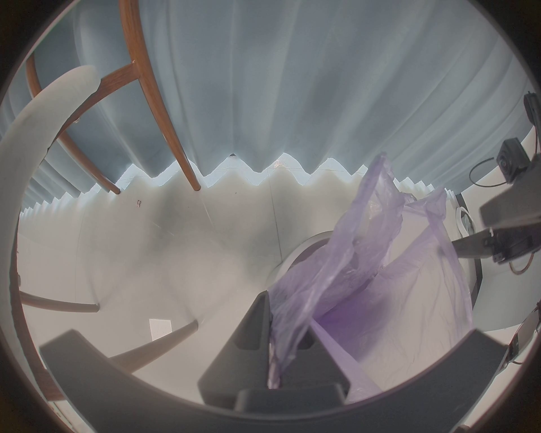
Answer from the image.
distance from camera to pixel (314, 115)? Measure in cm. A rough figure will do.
Pixel (314, 115) sits about 39 centimetres away.
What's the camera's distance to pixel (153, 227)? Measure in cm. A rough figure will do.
I'd estimate 42 centimetres.
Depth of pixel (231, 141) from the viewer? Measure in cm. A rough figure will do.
Maybe 49 centimetres.
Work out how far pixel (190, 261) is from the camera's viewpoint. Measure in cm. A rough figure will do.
Depth: 40 centimetres.
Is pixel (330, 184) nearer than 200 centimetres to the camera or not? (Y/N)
Y
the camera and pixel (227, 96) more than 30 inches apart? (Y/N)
N
